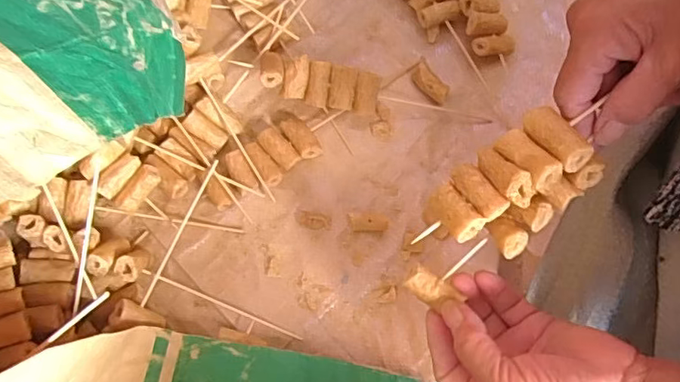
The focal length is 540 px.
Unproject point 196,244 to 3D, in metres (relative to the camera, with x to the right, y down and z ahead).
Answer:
(-0.119, 0.045, 0.449)

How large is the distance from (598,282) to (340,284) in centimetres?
19.2

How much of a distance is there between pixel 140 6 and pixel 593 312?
0.35m

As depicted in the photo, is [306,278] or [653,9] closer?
[653,9]

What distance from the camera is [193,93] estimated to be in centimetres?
46.4

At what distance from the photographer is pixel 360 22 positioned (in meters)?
0.52

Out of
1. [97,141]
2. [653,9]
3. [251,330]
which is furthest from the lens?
[251,330]

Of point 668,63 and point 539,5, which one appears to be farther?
point 539,5

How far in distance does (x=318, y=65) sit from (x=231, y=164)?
11.2 cm

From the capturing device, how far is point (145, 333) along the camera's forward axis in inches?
15.26

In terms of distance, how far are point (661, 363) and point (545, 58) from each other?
0.30 m

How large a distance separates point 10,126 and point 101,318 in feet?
0.79

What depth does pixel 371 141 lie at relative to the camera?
481 mm

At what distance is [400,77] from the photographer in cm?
49.8

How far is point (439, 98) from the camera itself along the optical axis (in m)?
0.48

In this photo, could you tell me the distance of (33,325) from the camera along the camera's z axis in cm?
39.3

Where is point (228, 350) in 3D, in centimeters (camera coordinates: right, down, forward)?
(-8.3, 11.8, 40.2)

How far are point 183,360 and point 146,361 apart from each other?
0.082ft

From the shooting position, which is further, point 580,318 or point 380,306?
point 380,306

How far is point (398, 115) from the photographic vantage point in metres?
0.49

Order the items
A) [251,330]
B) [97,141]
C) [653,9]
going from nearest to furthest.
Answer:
[97,141], [653,9], [251,330]

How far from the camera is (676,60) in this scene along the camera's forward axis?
10.70 inches

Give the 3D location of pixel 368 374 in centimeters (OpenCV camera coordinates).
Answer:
(2.1, 13.6, 40.2)
